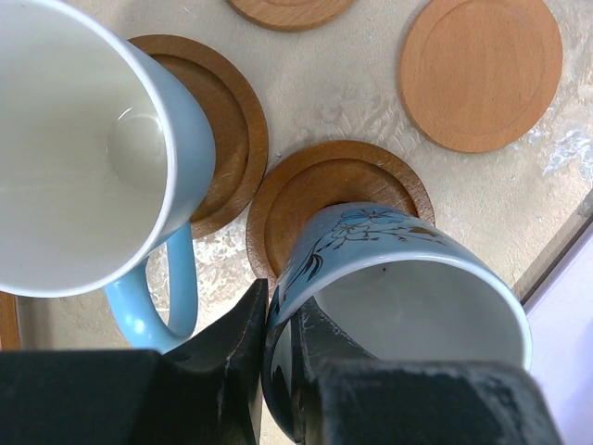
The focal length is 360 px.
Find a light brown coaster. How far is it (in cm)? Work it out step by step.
Location: (229, 102)
Opposite edges: (184, 38), (240, 213)
Size in pixels = √((240 - 184)² + (213 - 38)²) = 184 px
True size ≈ 9.6 cm
Depth = focal length · true size / size in pixels = 360 · 9.6 / 184 = 18.8 cm
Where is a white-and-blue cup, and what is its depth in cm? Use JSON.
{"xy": [107, 143], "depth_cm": 18.9}
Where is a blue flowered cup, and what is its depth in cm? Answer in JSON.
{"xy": [402, 287], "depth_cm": 17.9}
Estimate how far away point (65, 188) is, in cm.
15.3
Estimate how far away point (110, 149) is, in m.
0.192
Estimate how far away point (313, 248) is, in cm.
12.3
